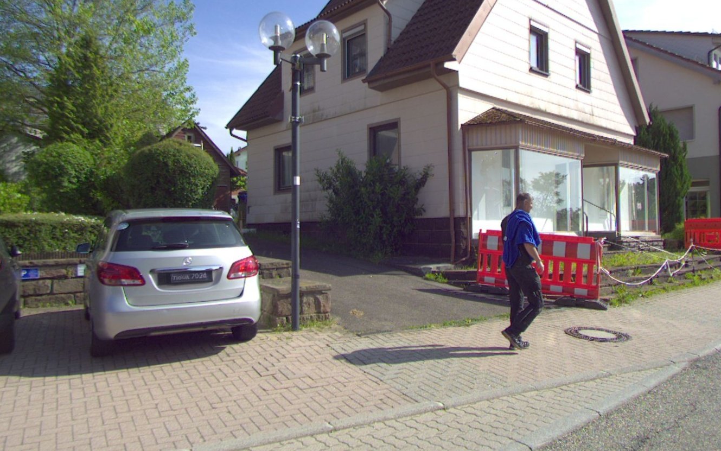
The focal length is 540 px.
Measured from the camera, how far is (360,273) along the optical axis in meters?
10.7

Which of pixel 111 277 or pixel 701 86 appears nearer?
pixel 111 277

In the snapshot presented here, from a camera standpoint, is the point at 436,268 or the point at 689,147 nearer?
the point at 436,268

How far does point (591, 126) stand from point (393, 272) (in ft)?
28.7

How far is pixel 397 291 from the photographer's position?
30.7 ft

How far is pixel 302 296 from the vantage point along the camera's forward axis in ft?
23.3

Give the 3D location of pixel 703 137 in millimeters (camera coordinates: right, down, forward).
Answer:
(14197, -3502, 22349)

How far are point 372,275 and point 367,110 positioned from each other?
5042 millimetres

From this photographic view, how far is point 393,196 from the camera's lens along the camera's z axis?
39.5 feet

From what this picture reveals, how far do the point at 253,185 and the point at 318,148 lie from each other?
12.1ft

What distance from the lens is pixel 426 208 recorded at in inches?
487

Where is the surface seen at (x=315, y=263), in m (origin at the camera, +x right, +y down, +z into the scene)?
(-0.96, 0.78, 11.50)

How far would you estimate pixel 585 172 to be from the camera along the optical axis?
51.0ft

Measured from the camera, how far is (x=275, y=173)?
17.2m

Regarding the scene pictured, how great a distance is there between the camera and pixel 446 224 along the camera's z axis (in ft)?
39.3

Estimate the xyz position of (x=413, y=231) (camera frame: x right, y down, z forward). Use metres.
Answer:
(1.24, 0.13, 12.65)

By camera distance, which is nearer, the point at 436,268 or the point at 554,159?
the point at 436,268

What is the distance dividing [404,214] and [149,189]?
5.55 m

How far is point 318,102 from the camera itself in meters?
15.4

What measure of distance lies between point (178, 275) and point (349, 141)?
9.49 m

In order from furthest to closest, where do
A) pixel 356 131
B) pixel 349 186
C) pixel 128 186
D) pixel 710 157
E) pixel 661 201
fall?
pixel 710 157 → pixel 661 201 → pixel 356 131 → pixel 349 186 → pixel 128 186

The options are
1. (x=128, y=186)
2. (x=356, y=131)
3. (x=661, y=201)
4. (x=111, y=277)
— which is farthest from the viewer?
(x=661, y=201)

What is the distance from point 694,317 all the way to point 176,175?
9484 millimetres
